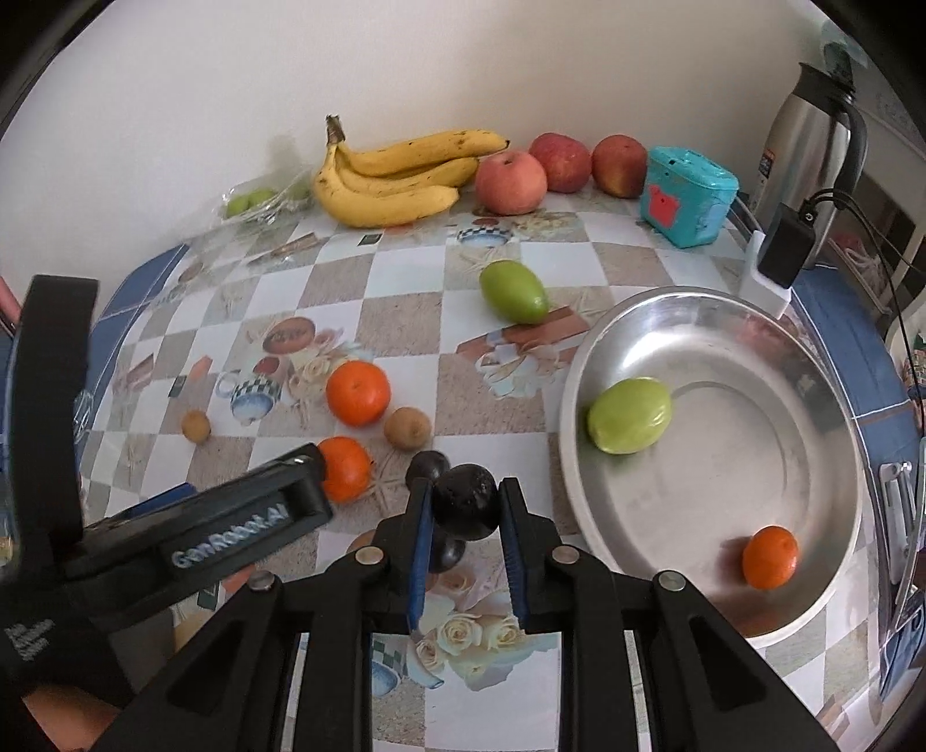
Query: In this picture, how far from the camera is the tiny orange fruit @ 358,393? Reply in plain English.
Result: The tiny orange fruit @ 358,393 sits 0.200 m from the camera.
Query: How wide is the tiny orange fruit @ 358,393 from the gripper's point of view? Reply in plain English.
Result: To fit around the tiny orange fruit @ 358,393, the fingers should spread 0.039 m.
Query: The shiny metal tray @ 757,448 from the tiny orange fruit @ 358,393, distance? Reply in plain English.
Result: The distance of the shiny metal tray @ 757,448 from the tiny orange fruit @ 358,393 is about 0.265 m.
Query: What's the camera depth reading for the round green fruit @ 631,413? Reply in plain English.
Result: From the lens, the round green fruit @ 631,413 is about 0.168 m away.
